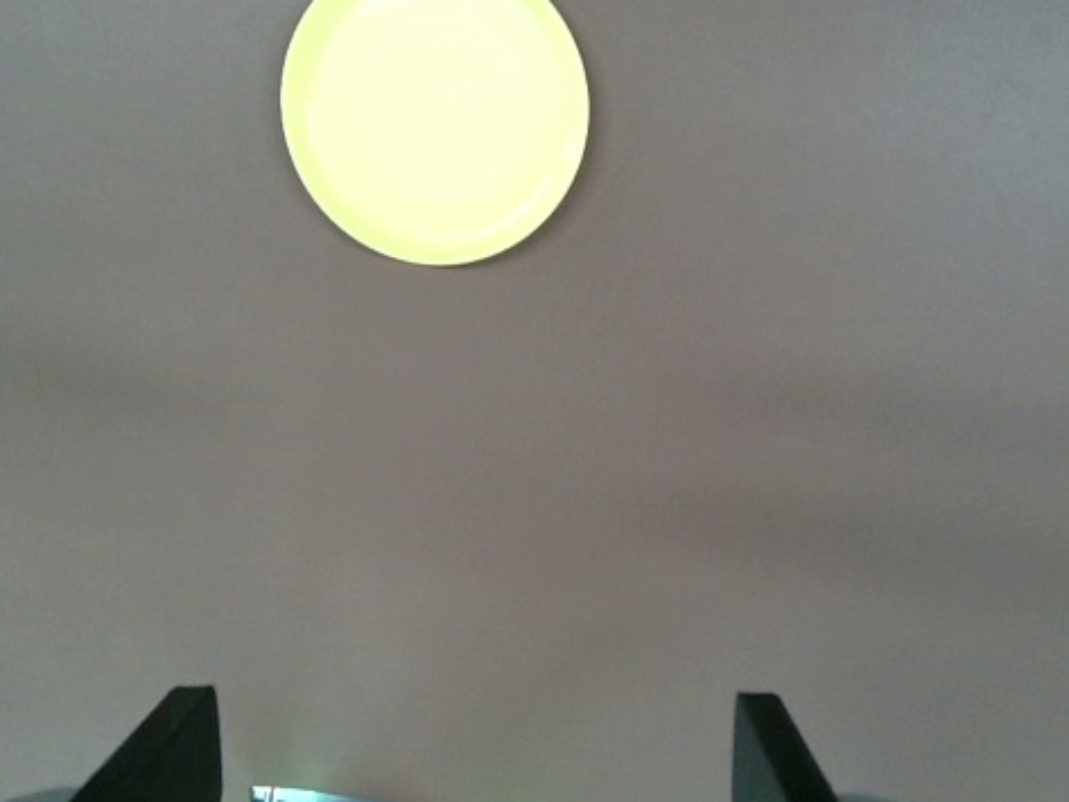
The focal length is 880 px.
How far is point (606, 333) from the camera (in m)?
0.585
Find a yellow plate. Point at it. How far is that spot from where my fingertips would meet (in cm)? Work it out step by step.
Where the fingertips would meet: pixel (486, 714), depth ≈ 16.4 cm
Yellow plate: pixel (435, 86), depth ≈ 53.4 cm
Forward = object depth - fingertip depth = 53.4 - 16.4 = 37.0 cm
Right of the fingertips ≈ -5.6 cm
Down from the fingertips ≈ -24.9 cm
Total distance = √(forward² + right² + down²) = √(37.0² + (-5.6)² + (-24.9)²) = 44.9 cm
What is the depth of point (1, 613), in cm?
65.4
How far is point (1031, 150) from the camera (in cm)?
54.7
